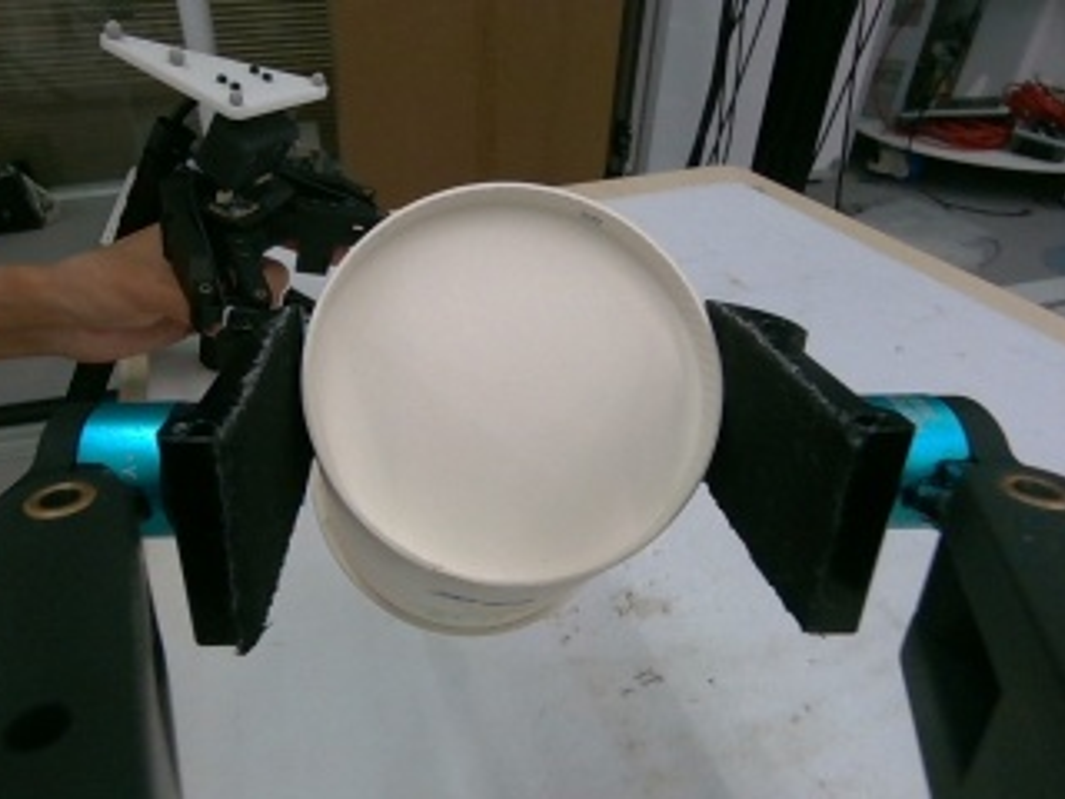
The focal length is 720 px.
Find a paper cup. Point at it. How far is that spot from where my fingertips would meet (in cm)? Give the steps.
Where the fingertips would meet: pixel (501, 454), depth ~ 11.2 cm
Paper cup: pixel (510, 361), depth ~ 10.2 cm
Ahead = object depth - fingertip depth = 10.2 - 11.2 = -1.0 cm
Right of the fingertips ~ 0.1 cm
Down from the fingertips ~ -1.4 cm
Straight-line distance = sqrt(ahead**2 + right**2 + down**2) = sqrt((-1.0)**2 + 0.1**2 + (-1.4)**2) = 1.7 cm
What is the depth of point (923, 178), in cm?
253.1
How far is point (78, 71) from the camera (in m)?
1.93
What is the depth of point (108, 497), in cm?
7.2
